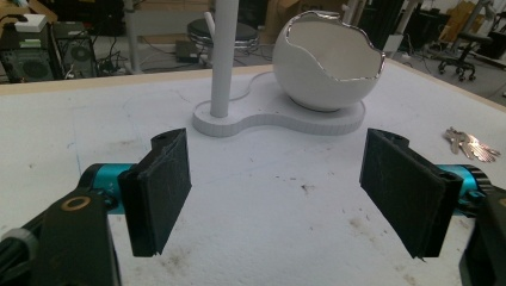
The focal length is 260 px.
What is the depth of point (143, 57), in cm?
202.7
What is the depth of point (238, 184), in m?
0.230
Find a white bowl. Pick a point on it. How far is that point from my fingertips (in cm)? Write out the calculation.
Where the fingertips would meet: pixel (275, 160), depth: about 11.4 cm
White bowl: pixel (327, 60), depth: about 37.3 cm
Forward = object depth - fingertip depth = 37.3 - 11.4 = 25.9 cm
Right of the fingertips: about 9.8 cm
Down from the fingertips: about -12.7 cm
Straight-line distance = sqrt(forward^2 + right^2 + down^2) = sqrt(25.9^2 + 9.8^2 + (-12.7)^2) = 30.5 cm
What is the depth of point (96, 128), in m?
0.264
